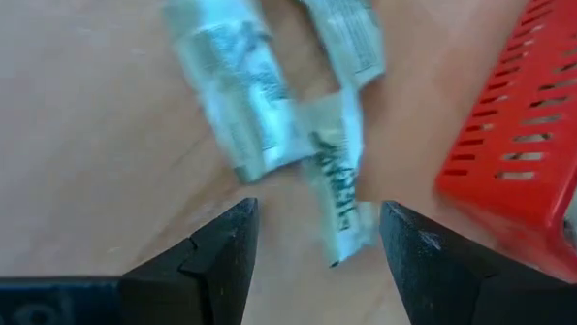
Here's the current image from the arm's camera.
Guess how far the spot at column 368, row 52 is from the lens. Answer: 110 mm
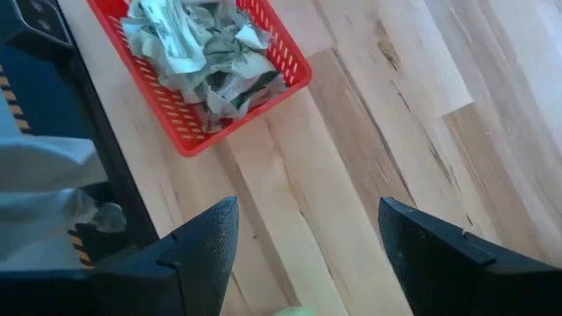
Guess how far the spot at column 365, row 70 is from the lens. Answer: 261 mm
